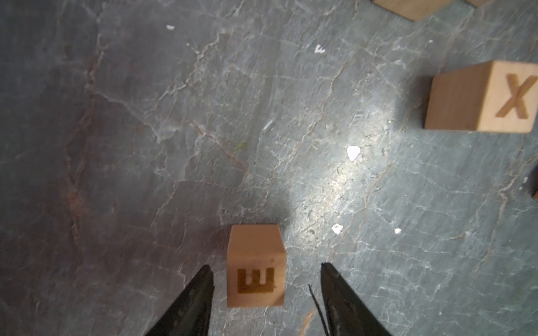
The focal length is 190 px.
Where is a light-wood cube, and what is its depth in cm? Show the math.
Location: (256, 251)
Opposite edges: (227, 265), (285, 265)
Size in pixels = 285 - 227 = 58 px
Actual size ≈ 3.0 cm
Depth = focal length × actual size / size in pixels = 190 × 3.0 / 58 = 9.8 cm
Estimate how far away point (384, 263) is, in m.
0.137
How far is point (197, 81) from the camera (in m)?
0.105
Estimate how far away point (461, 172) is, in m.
0.128
